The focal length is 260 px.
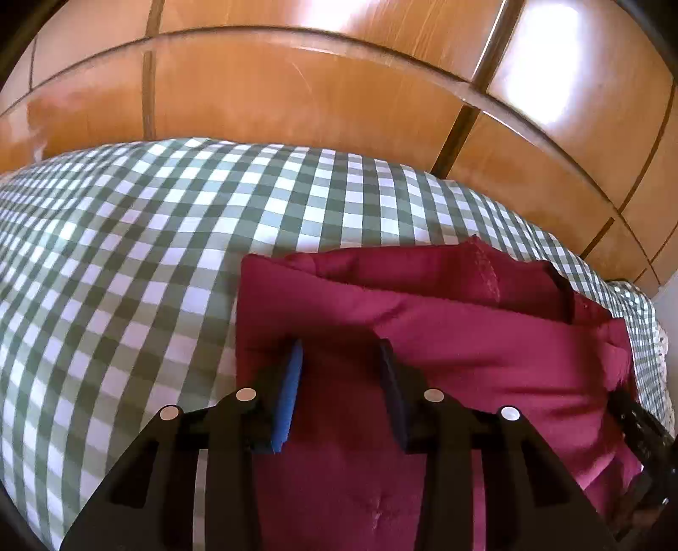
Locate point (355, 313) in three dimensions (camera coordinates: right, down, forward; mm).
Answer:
(9, 14, 120)

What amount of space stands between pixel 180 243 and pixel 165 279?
0.094 feet

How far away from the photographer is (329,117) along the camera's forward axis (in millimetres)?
231

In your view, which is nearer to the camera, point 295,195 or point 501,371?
point 501,371

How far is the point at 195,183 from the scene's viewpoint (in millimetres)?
178

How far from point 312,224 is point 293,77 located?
6.66 inches

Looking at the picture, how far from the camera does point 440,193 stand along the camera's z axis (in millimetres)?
230

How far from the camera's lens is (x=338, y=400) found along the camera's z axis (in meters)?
0.104

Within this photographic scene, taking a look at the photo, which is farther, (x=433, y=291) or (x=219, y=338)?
(x=433, y=291)

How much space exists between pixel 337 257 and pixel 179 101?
268 millimetres

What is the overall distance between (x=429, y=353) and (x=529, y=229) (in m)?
0.269

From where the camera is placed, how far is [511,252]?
21.2 centimetres

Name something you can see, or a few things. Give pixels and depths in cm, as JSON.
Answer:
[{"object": "dark red garment", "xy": [445, 339], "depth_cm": 12.2}, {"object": "glossy wooden wardrobe", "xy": [297, 85], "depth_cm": 20.6}]

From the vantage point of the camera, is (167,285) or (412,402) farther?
(167,285)

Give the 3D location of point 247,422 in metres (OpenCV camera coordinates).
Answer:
(-0.026, 0.040, 0.065)

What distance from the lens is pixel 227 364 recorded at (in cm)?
10.9

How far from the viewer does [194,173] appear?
7.31 inches

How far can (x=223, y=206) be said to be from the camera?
168 millimetres
